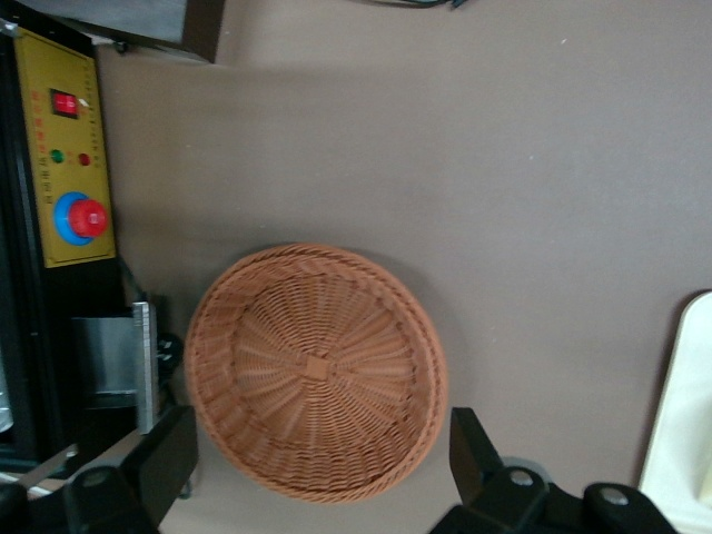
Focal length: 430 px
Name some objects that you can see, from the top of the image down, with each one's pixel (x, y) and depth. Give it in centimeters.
black and yellow control box: [59, 264], 44.7 cm
round wicker basket: [313, 369], 49.7 cm
white plastic tray: [679, 457], 45.5 cm

